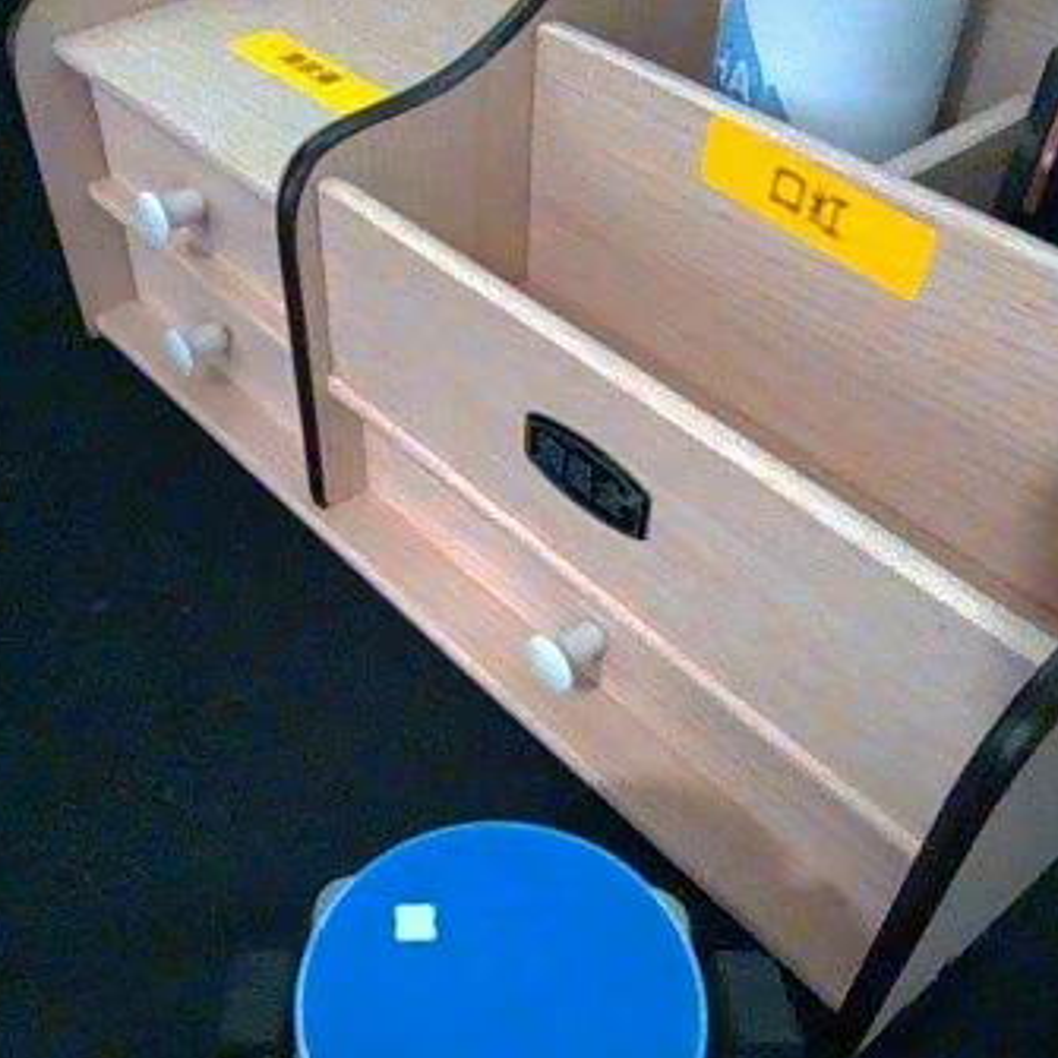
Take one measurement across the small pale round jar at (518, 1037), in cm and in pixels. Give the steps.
Physical size ≈ 4.7 cm
Endpoints: (301, 1037), (705, 1037)
Apparent size = 705 − 301 = 404 px
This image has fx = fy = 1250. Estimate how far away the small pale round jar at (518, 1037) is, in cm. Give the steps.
Distance from the camera = focal length × physical size / apparent size = 1250 × 4.7 / 404 = 14.5 cm
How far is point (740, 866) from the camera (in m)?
0.230
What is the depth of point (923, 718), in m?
0.175
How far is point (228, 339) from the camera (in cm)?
31.3
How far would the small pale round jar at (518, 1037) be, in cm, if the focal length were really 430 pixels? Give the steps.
Distance from the camera = focal length × physical size / apparent size = 430 × 4.7 / 404 = 5.0 cm
